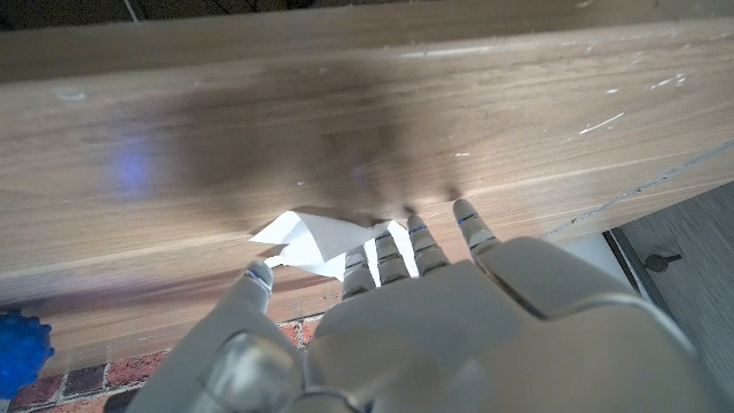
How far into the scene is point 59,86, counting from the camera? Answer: 4.3 cm.
